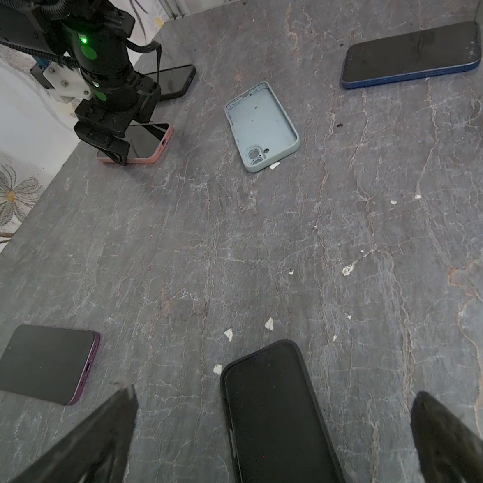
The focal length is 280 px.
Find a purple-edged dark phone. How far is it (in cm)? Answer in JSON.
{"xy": [43, 367], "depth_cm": 31.4}
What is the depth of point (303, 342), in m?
0.233
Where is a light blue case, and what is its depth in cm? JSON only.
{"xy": [262, 127], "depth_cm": 37.5}
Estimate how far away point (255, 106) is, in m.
0.403
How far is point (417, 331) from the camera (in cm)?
20.7
